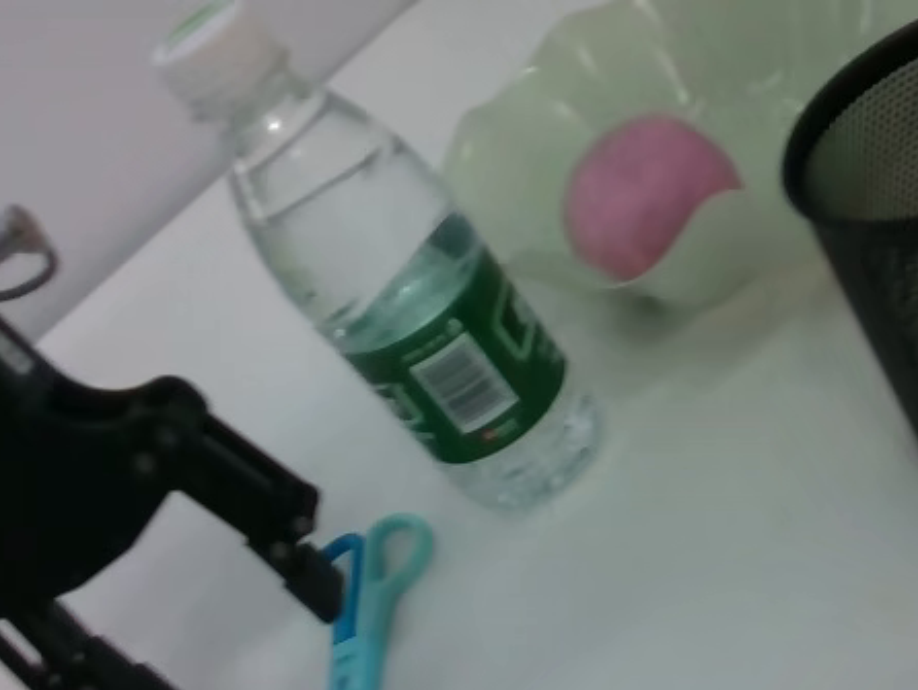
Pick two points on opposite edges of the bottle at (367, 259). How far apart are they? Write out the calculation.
Physical size ~ 5.7 cm
Edges: (306, 314), (446, 189)
Size in pixels = sqrt((446 - 306)**2 + (314 - 189)**2) = 188 px
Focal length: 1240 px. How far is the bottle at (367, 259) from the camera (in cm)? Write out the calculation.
Depth = focal length * physical size / size in pixels = 1240 * 5.7 / 188 = 37.6 cm
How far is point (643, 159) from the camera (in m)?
0.436
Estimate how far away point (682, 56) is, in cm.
54.6
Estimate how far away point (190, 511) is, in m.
0.544
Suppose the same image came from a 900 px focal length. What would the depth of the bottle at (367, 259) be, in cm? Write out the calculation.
Depth = focal length * physical size / size in pixels = 900 * 5.7 / 188 = 27.3 cm
